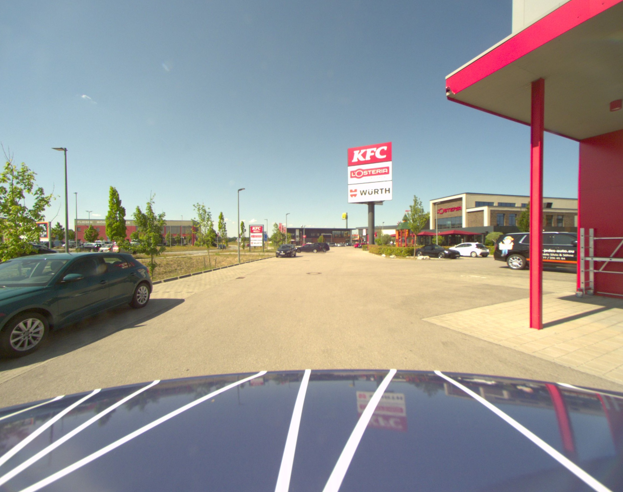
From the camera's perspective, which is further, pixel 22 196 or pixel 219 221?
pixel 219 221

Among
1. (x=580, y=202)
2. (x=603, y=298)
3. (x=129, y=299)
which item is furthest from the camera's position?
(x=580, y=202)

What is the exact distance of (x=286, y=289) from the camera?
881cm

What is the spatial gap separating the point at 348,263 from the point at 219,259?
14836 millimetres

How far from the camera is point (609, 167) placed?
6164 millimetres

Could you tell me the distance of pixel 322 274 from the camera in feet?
42.7

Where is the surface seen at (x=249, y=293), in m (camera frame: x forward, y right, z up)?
(8.36, -2.06, -1.56)

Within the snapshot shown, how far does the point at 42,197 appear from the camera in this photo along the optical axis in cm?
892

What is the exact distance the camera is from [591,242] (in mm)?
6342

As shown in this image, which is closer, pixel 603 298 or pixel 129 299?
pixel 129 299

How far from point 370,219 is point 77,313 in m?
46.7

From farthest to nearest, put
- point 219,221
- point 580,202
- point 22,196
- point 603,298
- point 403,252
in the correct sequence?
point 219,221 → point 403,252 → point 22,196 → point 580,202 → point 603,298

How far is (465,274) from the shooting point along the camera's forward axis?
12.2 meters

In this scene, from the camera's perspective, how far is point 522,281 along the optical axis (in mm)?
9994

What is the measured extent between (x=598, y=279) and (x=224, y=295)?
33.2ft

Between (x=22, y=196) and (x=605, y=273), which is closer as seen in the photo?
(x=605, y=273)

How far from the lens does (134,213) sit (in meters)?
15.2

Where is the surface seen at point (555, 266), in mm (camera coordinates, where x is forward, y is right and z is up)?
(11952, 11402, -956)

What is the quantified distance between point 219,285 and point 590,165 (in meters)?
12.0

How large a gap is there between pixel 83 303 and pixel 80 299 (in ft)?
0.41

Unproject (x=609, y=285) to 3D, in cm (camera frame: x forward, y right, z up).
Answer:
(619, 720, -95)

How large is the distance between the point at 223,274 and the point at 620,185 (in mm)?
14807

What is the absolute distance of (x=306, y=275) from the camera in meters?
12.9
